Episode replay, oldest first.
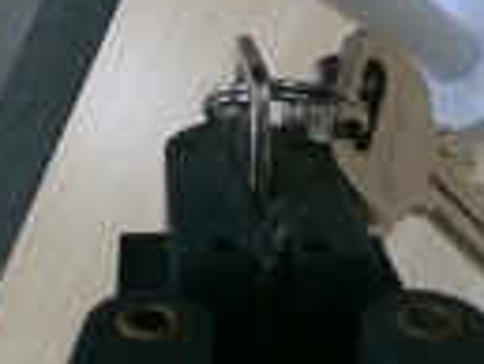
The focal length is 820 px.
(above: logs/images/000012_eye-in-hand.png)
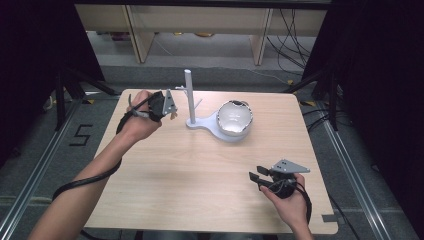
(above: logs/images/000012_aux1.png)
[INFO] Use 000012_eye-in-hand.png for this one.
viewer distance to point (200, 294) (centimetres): 8.2
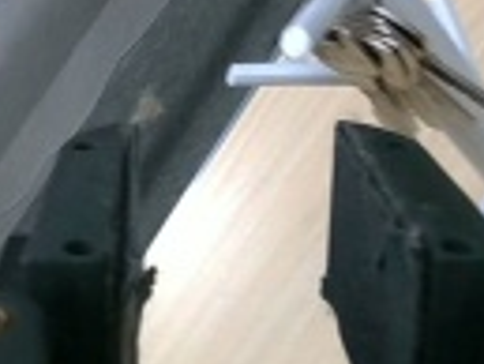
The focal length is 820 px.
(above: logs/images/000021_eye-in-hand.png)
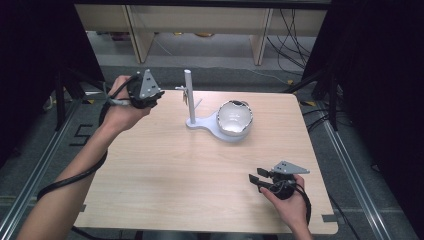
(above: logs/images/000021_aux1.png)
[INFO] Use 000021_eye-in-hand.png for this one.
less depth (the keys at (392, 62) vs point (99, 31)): keys at (392, 62)
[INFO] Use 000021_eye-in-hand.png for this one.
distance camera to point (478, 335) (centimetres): 7.8
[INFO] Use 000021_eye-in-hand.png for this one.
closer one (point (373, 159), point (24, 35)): point (373, 159)
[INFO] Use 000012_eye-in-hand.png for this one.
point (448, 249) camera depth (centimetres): 29.0
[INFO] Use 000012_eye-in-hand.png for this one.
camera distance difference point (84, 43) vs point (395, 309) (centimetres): 132.9
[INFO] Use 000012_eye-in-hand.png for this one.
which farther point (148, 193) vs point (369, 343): point (148, 193)
